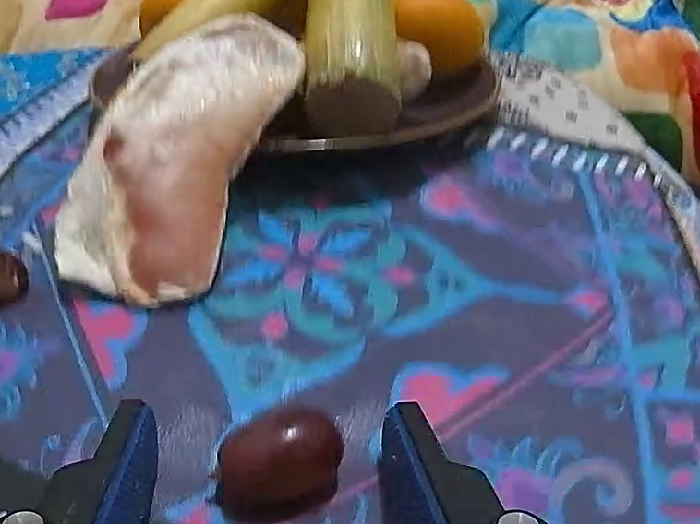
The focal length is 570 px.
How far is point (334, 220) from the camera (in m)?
0.194
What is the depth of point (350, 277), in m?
0.173
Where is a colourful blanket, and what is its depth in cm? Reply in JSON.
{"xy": [674, 44], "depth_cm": 43.5}
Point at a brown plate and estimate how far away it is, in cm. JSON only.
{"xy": [283, 136], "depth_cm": 20.0}
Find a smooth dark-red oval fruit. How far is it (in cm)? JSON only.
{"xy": [279, 460], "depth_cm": 11.0}
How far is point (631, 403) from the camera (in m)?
0.128
